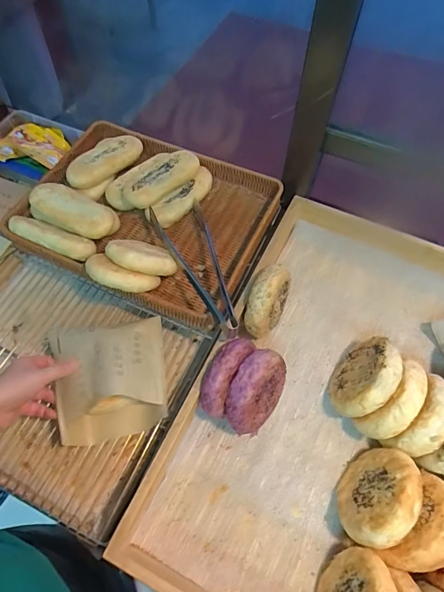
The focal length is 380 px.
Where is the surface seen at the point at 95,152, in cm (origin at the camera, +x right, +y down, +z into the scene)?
(-23.5, -26.7, 70.3)

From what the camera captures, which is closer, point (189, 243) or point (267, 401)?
point (267, 401)

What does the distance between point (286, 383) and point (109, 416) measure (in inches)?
10.55

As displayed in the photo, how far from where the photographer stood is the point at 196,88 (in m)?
0.843

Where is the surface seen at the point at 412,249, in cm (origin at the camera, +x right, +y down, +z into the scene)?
(32.5, -7.9, 64.5)

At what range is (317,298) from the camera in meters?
0.673

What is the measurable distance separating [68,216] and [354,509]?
0.611 meters

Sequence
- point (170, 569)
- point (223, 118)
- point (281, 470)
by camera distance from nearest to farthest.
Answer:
point (170, 569) < point (281, 470) < point (223, 118)

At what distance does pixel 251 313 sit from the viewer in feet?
1.819

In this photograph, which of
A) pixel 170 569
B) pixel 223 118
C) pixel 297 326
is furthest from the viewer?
pixel 223 118

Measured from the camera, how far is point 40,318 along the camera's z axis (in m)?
0.650

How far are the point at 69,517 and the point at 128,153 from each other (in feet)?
1.963

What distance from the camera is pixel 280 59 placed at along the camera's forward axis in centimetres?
74.4

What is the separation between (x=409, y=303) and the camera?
66.2 centimetres

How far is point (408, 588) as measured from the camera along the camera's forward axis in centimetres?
40.1

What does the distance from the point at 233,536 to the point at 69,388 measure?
0.290m

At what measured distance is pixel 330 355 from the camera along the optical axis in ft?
2.019

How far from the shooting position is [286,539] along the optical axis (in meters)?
0.493

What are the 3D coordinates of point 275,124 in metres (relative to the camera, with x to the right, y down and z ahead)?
(0.110, -0.352, 0.778)

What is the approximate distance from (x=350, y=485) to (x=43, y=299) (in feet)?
1.840

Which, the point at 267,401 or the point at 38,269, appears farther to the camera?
the point at 38,269

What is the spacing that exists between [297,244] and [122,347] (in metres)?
0.373

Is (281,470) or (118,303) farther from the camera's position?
(118,303)
